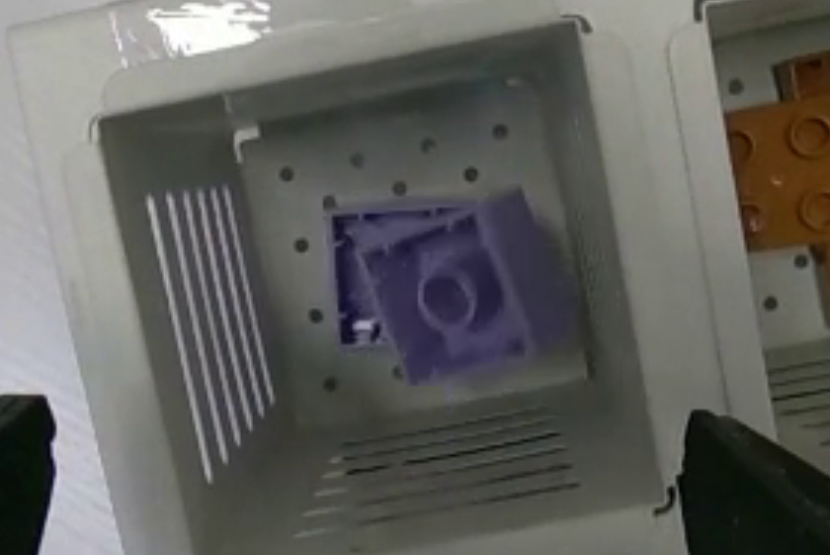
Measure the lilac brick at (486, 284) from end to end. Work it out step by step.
Physical size ≈ 4.5 cm
Endpoints: (379, 317), (561, 262)
Apparent size = √((561 - 379)² + (317 - 262)²) = 190 px
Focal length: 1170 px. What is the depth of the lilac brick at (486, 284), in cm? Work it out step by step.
Distance from the camera = focal length × physical size / apparent size = 1170 × 4.5 / 190 = 27.7 cm
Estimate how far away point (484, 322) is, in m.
0.27
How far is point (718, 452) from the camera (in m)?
0.13
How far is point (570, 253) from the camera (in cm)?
27.7
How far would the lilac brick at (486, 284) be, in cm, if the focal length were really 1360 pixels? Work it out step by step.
Distance from the camera = focal length × physical size / apparent size = 1360 × 4.5 / 190 = 32.2 cm
